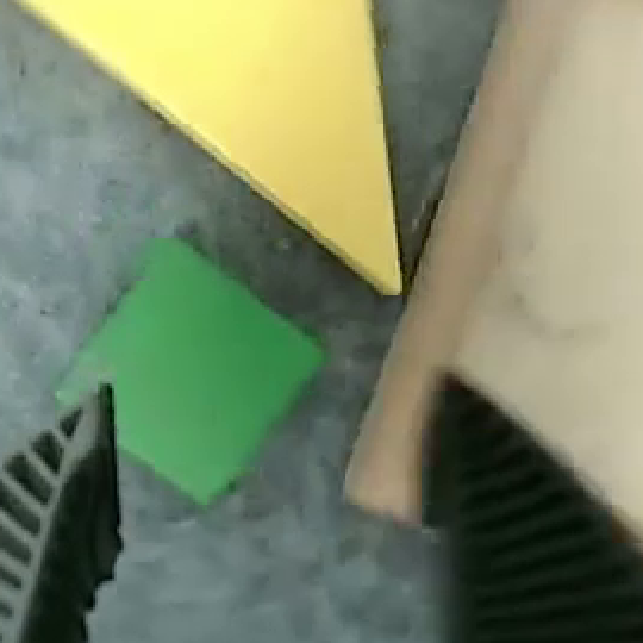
> Regarding the picture, is the yellow triangle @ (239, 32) down or up from the green square?
up
> Horizontally speaking, does the green square need to move left or right to be in the middle of the image?
right
> is the green square less than 2 cm across
Answer yes or no.
no
